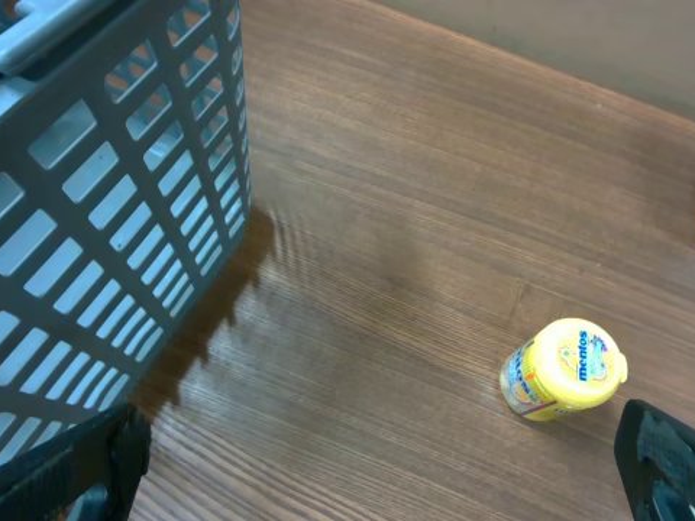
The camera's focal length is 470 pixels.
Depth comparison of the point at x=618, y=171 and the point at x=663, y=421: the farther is the point at x=618, y=171.
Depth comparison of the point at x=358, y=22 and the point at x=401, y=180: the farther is the point at x=358, y=22.
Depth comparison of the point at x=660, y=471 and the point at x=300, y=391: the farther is the point at x=300, y=391.
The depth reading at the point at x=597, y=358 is 28 cm.
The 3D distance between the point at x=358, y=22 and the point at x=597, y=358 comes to 46 cm.
